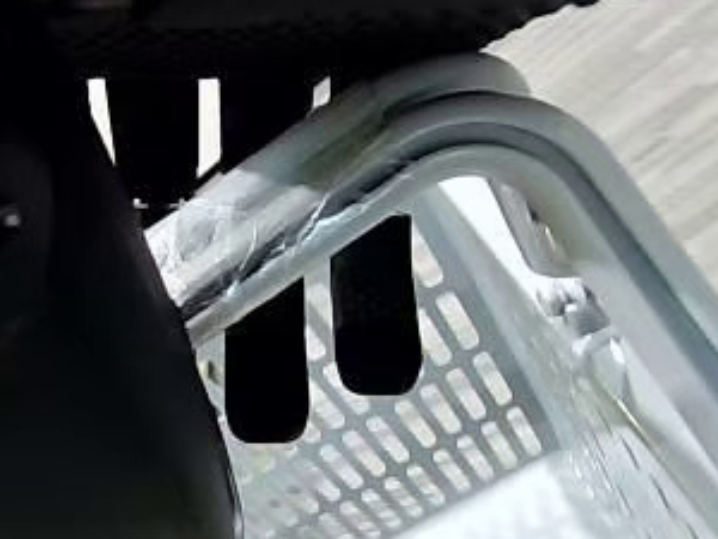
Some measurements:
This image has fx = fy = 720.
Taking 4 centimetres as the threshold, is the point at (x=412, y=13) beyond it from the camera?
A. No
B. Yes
B
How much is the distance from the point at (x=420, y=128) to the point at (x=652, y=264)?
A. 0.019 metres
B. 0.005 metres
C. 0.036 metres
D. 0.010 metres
C
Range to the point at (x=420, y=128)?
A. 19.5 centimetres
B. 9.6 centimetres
B
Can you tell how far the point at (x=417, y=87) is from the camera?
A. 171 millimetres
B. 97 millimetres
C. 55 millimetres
B
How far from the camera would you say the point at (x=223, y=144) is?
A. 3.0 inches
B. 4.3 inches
B
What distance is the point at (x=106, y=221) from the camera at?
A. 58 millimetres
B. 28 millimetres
A
